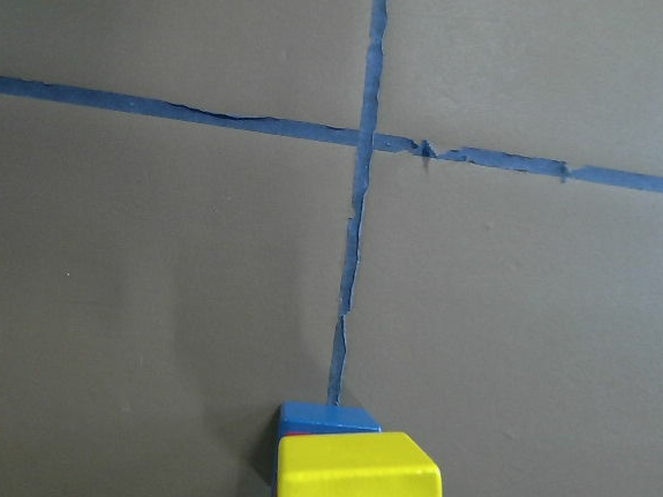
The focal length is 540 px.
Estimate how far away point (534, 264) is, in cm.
32.7
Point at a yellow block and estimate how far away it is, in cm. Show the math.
Pixel: (355, 492)
Opposite edges: (278, 492), (441, 492)
Apparent size = 441 - 278 = 163 px
Actual size: about 5.1 cm
Distance from the camera = focal length * actual size / apparent size = 540 * 5.1 / 163 = 16.9 cm
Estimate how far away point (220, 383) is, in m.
0.302
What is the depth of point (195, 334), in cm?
30.2
